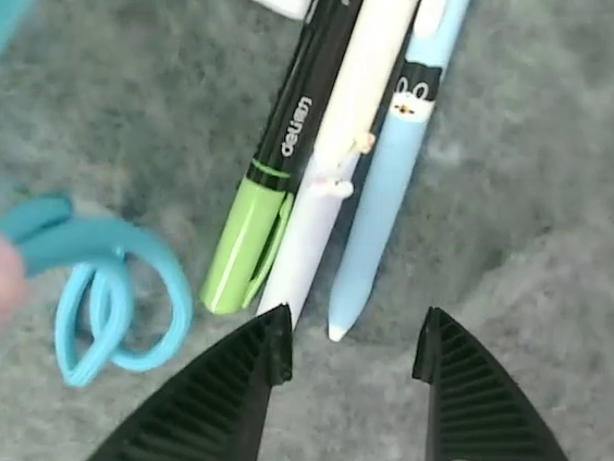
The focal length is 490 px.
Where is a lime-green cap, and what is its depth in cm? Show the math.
Location: (241, 240)
Edge pixels: (220, 242), (273, 260)
Apparent span = sqrt((273 - 220)^2 + (260 - 242)^2) = 56 px
Real span ≈ 1.5 cm
Depth = focal length * real span / apparent span = 490 * 1.5 / 56 = 13.1 cm
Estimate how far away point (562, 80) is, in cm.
12.8
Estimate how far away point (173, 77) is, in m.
0.13
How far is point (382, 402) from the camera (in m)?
0.16
